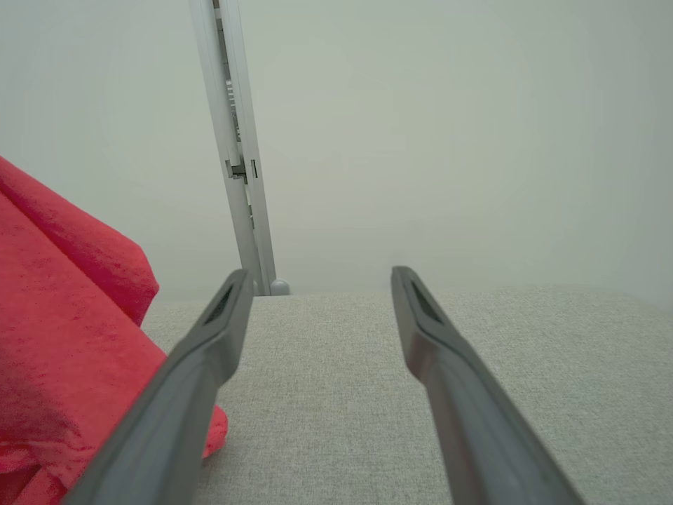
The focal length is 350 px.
- What depth would a depth sensor at the camera report for pixel (338,139)?
- 639 mm
- Tell me the distance from the camera to pixel (439,73).
- 598 mm
- Estimate, in the real 3D scene, the distance from pixel (338,139) to pixel (92,64).
- 473 mm
